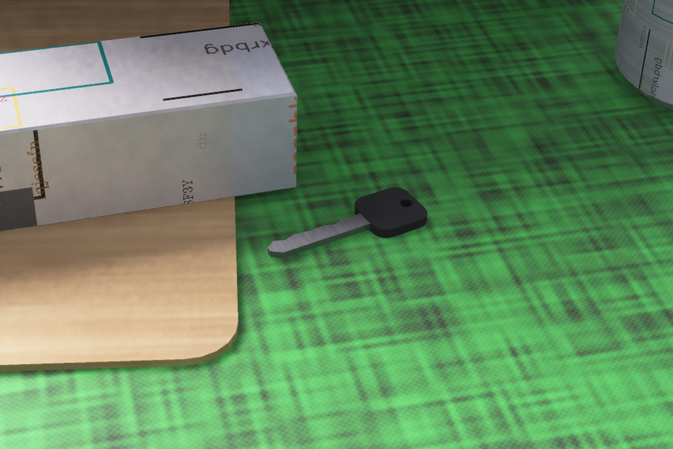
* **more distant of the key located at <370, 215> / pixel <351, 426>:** key located at <370, 215>
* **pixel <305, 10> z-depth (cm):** 54.5
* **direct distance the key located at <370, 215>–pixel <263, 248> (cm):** 3.6
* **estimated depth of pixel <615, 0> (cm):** 55.9
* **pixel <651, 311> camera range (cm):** 40.5
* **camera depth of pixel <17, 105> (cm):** 41.4
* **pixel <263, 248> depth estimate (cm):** 42.4
